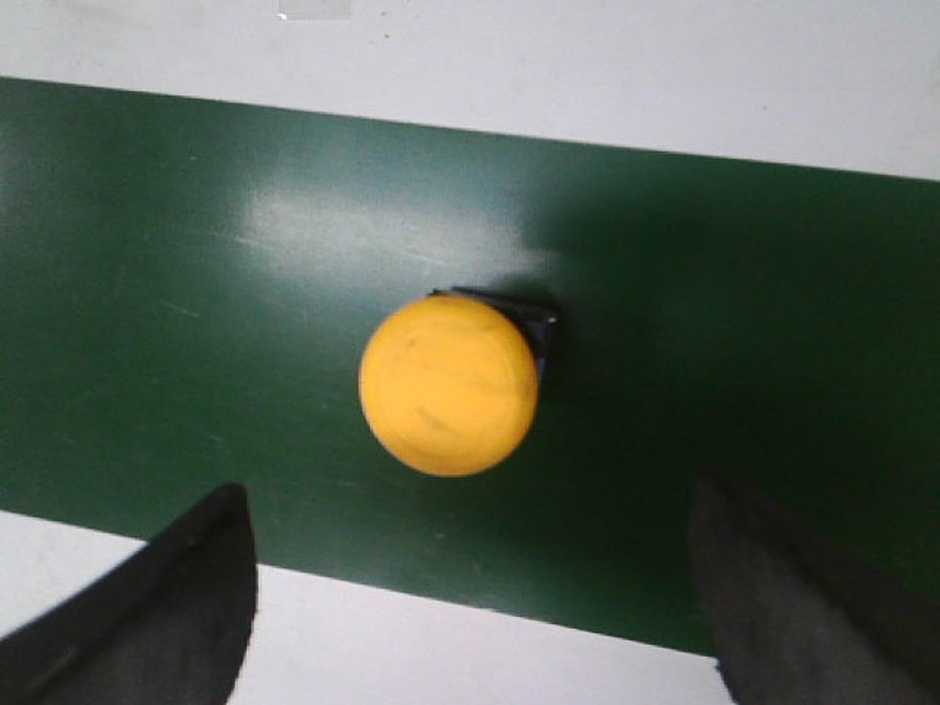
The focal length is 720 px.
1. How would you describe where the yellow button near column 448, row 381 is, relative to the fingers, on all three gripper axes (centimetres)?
Left: 0.7 centimetres, up: 1.2 centimetres and forward: 3.2 centimetres
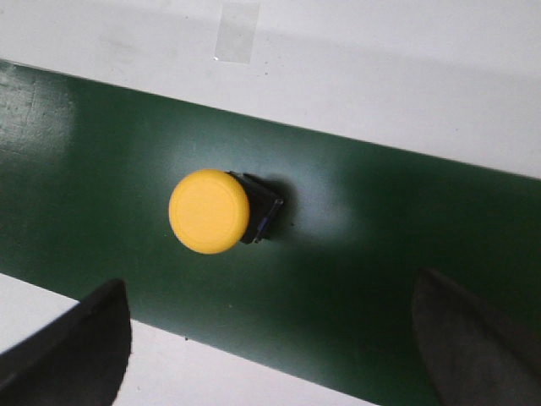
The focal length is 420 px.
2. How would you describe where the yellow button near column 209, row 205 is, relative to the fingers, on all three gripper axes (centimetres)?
Left: 2.9 centimetres, up: 0.2 centimetres and forward: 7.2 centimetres
